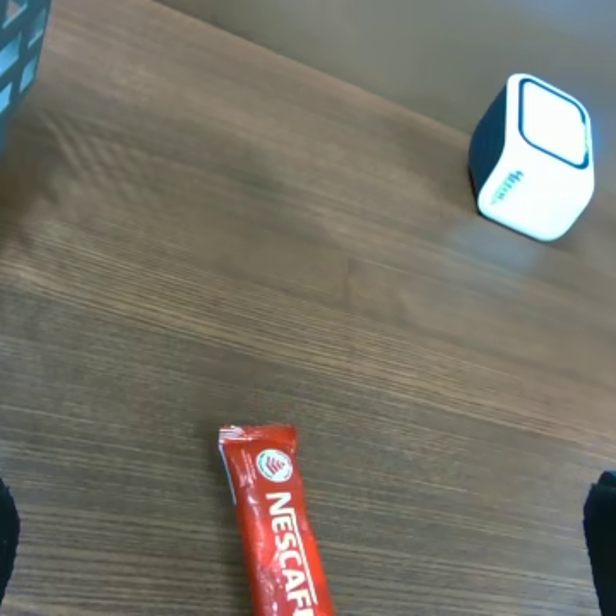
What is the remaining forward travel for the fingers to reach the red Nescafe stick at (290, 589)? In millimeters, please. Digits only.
56
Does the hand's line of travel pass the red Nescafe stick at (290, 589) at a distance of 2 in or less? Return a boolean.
false
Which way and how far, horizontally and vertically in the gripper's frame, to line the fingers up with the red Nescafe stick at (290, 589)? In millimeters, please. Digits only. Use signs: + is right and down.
(-4, 96)
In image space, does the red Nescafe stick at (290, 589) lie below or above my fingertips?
below
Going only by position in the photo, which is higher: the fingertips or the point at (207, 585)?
the fingertips
